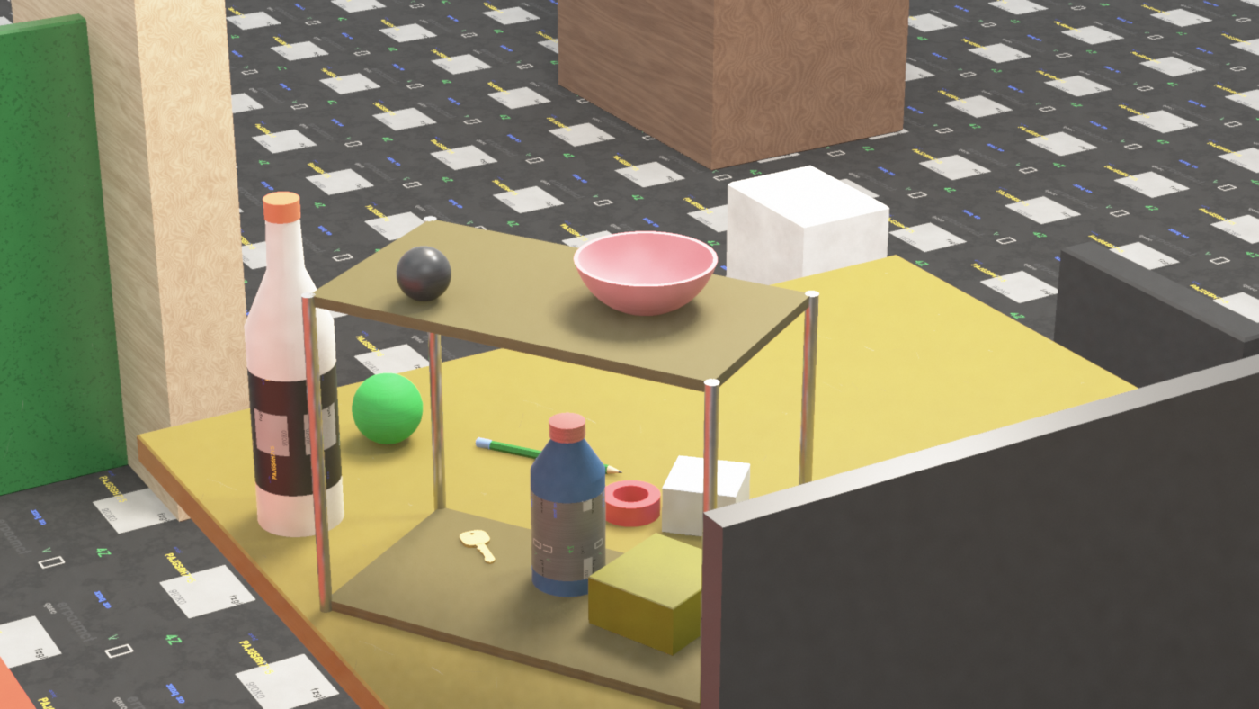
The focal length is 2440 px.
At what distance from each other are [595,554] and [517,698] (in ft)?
0.547

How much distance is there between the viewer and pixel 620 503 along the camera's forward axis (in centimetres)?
214.8

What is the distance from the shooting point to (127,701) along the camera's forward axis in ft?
10.868

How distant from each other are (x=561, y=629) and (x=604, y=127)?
354.6 cm

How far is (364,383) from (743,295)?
1.663ft

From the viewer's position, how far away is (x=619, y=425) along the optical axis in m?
2.333

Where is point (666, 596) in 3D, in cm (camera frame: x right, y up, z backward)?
(3.0, -19.1, -193.5)

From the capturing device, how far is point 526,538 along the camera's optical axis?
211.0 cm

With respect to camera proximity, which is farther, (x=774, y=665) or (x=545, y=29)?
(x=545, y=29)

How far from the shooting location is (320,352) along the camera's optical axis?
6.800ft

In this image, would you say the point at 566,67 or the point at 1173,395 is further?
the point at 566,67

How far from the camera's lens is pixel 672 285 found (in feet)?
5.994

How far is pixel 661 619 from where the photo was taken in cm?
192.9

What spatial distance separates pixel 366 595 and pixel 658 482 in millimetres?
328

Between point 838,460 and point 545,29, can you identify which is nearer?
point 838,460

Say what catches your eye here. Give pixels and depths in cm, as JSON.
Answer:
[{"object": "box", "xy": [690, 489], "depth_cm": 211.8}]

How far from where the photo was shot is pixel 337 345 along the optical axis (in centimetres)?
437.5

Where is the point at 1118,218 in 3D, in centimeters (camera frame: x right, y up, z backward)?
(98.9, 27.6, -494.5)
